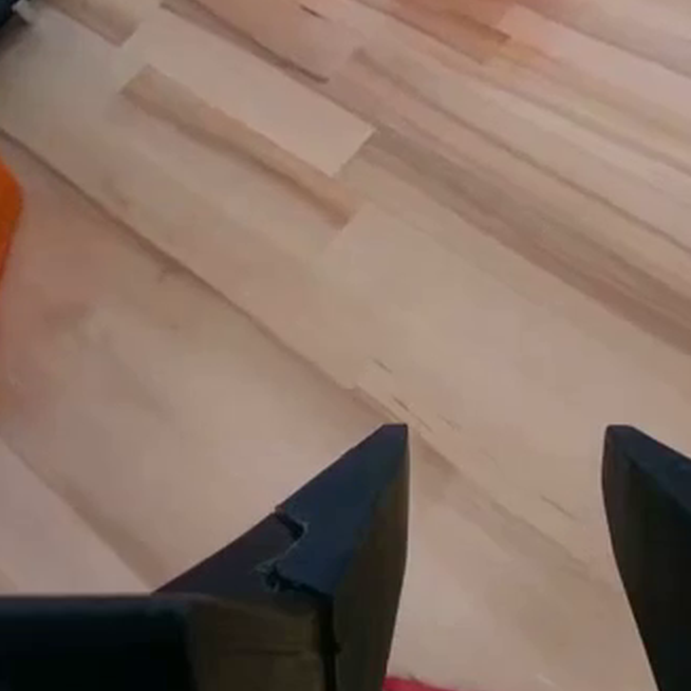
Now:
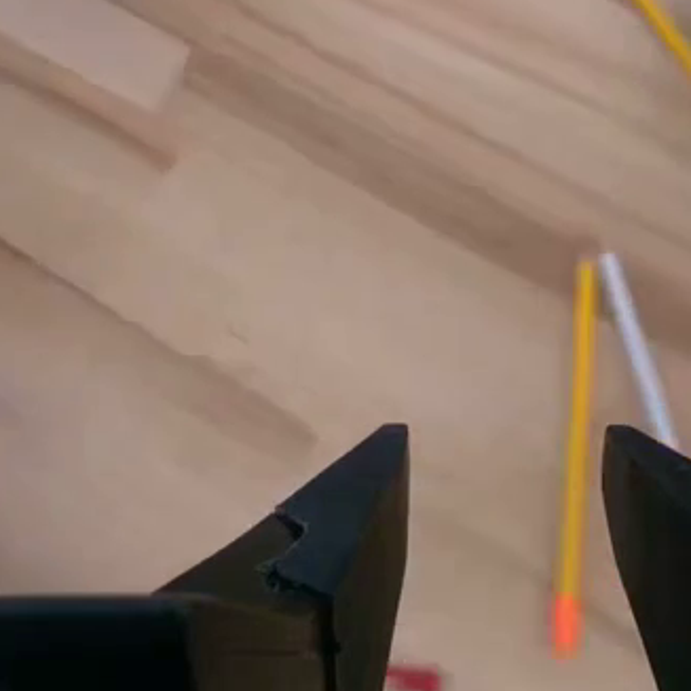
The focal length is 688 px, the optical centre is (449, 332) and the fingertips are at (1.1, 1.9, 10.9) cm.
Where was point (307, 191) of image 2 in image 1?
[464, 250]
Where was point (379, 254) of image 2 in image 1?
[526, 309]
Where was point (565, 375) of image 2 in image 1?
out of view
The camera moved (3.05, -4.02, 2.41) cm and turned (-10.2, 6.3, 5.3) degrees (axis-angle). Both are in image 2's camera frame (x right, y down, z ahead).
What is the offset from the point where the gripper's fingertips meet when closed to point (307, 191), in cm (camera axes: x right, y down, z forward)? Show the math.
Match in image 1: (464, 250)
Lens distortion: small
Without the rotation = (464, 250) rotated by (10.2, -6.3, -5.3) degrees = (373, 124)
Parallax in y = 124 - 191 = -67 px
Pixels from centre = 124 - 332 = -208 px
Depth = (focal length × move down - pixels from centre × move ahead) / parallax = (688 × (-4.02) - (-208) × 2.41) / (-67) = (-2765.76 - (-501.28)) / (-67) = -2264.48 / (-67) = 33.8 cm
Right of the camera = (x - centre x) × depth / focal length = (307 - 449) × 33.8 / 688 = -7.0 cm
Down from the camera = (y - centre y) × depth / focal length = (191 - 332) × 33.8 / 688 = -6.9 cm
Offset = (right, down, depth) - fingertips = (-7.0, -6.9, 33.8) - (1.1, 1.9, 10.9) = (-8.1, -8.8, 22.9) cm
Is that point where the fingertips would close? no
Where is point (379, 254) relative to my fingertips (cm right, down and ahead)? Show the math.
Match in image 1: (526, 309)
Lens distortion: small
Without the rotation = (526, 309) rotated by (10.2, -6.3, -5.3) degrees = (443, 181)
Parallax in y = 181 - 254 = -73 px
Pixels from centre = 181 - 332 = -151 px
Depth = (focal length × move down - pixels from centre × move ahead) / parallax = (688 × (-4.02) - (-151) × 2.41) / (-73) = (-2765.76 - (-363.91)) / (-73) = -2401.85 / (-73) = 32.9 cm
Right of the camera = (x - centre x) × depth / focal length = (379 - 449) × 32.9 / 688 = -3.3 cm
Down from the camera = (y - centre y) × depth / focal length = (254 - 332) × 32.9 / 688 = -3.7 cm
Offset = (right, down, depth) - fingertips = (-3.3, -3.7, 32.9) - (1.1, 1.9, 10.9) = (-4.4, -5.6, 22.0) cm
Is that point where the fingertips would close? no
